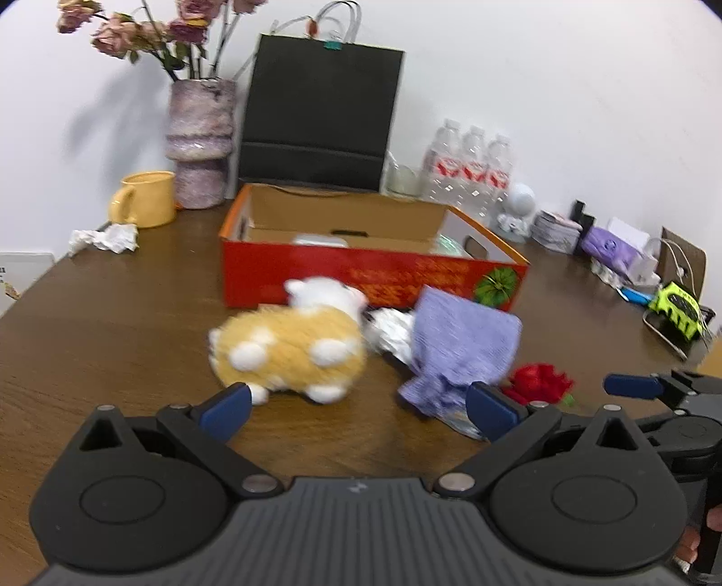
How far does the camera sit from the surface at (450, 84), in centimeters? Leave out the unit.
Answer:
59
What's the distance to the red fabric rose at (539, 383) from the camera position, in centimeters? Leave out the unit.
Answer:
22
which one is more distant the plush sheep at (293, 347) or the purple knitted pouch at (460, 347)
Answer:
purple knitted pouch
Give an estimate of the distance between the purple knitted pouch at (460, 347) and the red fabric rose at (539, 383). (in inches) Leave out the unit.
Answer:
3
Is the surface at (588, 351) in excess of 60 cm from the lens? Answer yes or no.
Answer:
No
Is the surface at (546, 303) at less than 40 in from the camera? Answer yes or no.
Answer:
Yes
